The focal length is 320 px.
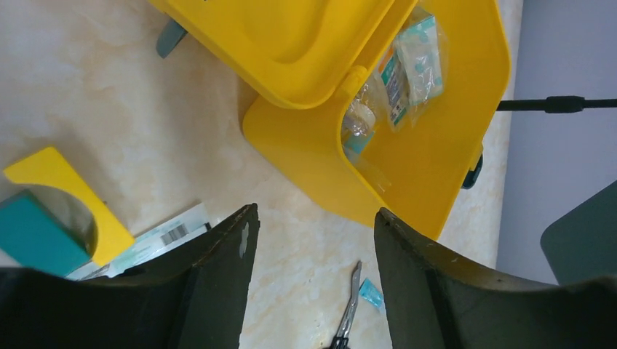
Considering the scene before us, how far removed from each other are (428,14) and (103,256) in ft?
1.023

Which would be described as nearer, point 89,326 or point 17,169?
point 89,326

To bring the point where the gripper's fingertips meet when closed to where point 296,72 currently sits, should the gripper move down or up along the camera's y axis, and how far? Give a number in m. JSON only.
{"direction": "up", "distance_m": 0.076}

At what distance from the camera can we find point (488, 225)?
0.671 metres

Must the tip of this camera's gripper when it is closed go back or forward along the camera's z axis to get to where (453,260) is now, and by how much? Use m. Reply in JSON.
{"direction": "back", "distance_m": 0.064}

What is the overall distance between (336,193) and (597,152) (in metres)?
0.664

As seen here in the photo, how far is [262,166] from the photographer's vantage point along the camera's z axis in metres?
0.288

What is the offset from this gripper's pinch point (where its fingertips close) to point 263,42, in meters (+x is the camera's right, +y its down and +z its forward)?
(-0.028, -0.092, 0.024)

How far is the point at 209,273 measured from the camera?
83 millimetres

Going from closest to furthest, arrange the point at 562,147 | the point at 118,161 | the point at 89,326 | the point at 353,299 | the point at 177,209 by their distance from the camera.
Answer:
the point at 89,326, the point at 118,161, the point at 177,209, the point at 353,299, the point at 562,147

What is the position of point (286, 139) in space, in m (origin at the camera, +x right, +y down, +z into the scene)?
(-0.019, -0.024, 0.216)

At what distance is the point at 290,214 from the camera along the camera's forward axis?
0.318m

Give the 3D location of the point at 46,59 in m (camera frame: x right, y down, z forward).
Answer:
(-0.157, -0.068, 0.183)

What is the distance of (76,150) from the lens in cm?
19.8

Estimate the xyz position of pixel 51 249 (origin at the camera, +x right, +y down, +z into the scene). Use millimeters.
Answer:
(-149, 42, 177)

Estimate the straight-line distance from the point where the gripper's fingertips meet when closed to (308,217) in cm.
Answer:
18.7

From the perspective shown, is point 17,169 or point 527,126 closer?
point 17,169

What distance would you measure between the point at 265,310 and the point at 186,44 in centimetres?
25.1

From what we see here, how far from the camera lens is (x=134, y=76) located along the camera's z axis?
0.213 m

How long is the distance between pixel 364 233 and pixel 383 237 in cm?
28.2

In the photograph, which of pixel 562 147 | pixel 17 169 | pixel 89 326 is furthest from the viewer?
pixel 562 147

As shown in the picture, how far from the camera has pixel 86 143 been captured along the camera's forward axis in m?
0.200

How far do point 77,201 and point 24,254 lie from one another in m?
0.040

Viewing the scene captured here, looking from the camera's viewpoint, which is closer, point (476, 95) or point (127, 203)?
point (127, 203)

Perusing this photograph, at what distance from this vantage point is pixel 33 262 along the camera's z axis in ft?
0.567

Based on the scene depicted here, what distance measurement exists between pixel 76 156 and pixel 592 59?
32.55 inches

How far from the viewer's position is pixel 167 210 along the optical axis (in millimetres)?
239
